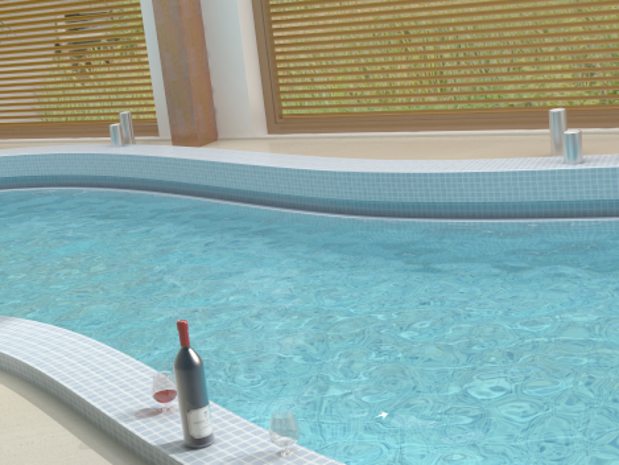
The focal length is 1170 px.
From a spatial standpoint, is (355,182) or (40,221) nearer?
(355,182)

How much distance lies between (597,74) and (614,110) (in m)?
8.42

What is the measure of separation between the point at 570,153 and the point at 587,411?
9.96 feet

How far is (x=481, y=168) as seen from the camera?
767 cm

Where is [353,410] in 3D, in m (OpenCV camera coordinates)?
(0.18, 0.74, 4.95)

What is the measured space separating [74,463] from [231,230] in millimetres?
4224

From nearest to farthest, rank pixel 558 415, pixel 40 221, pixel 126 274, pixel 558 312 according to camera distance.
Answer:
pixel 558 415
pixel 558 312
pixel 126 274
pixel 40 221

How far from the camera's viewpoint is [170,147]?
9.90 metres

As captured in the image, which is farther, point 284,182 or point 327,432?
point 284,182

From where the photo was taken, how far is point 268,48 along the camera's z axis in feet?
33.5

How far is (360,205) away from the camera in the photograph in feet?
27.0

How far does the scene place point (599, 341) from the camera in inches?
214

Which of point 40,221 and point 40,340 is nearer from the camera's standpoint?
point 40,340

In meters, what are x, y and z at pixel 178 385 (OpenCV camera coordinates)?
(-0.43, 0.51, 3.86)

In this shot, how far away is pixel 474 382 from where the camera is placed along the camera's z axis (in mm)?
5116

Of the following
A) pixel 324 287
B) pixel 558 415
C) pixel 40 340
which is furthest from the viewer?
pixel 324 287

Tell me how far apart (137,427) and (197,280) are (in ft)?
9.78

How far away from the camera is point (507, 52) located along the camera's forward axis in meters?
17.1

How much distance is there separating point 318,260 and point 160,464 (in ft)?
11.1

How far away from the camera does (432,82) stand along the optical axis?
1730cm

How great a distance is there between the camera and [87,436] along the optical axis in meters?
4.30

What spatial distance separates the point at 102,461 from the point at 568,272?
10.6 ft

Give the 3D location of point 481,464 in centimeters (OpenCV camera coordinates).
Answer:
(62, 84, 436)
